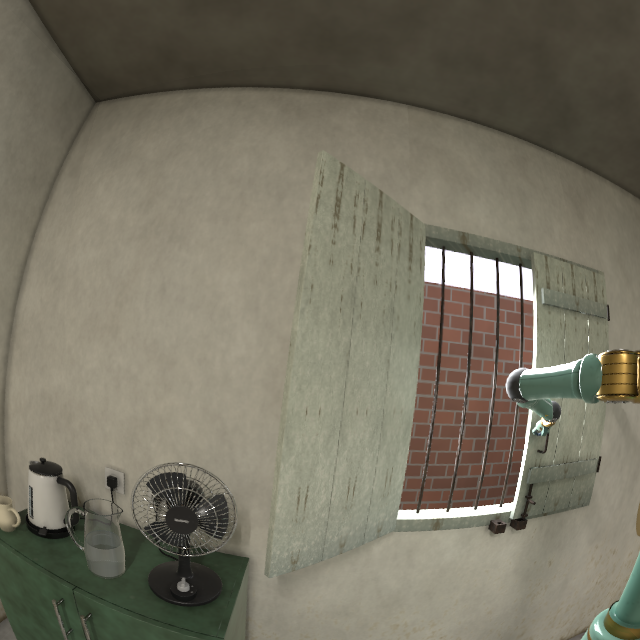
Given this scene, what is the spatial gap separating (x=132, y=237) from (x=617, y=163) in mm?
2274

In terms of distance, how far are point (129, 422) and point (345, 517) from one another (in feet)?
2.427

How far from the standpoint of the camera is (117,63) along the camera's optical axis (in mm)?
908

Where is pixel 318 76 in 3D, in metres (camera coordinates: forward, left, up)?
(1.065, 0.006, 0.992)

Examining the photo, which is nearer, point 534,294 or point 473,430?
point 534,294

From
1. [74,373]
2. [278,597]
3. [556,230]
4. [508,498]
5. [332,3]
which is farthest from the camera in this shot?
[508,498]

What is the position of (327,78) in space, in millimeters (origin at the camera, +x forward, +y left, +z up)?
(1072, -31, 987)

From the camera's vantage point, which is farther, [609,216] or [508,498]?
[508,498]

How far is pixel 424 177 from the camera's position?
42.97 inches

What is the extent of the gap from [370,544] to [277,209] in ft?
3.808

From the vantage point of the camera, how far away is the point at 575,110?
868 millimetres

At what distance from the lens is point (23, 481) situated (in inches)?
32.72

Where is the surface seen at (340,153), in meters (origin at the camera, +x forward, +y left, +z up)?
(1.093, -0.076, 0.616)

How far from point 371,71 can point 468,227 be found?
2.383 ft

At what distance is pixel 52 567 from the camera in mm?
467

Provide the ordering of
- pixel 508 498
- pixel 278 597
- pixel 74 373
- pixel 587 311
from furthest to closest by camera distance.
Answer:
pixel 508 498 > pixel 587 311 > pixel 74 373 > pixel 278 597

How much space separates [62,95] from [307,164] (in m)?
1.227

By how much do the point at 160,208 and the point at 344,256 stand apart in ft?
2.455

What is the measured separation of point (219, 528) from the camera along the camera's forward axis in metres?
0.651

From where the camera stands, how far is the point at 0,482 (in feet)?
2.557

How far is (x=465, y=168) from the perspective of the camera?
1111 millimetres

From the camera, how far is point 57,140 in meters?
0.970

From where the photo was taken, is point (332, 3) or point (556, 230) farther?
point (556, 230)
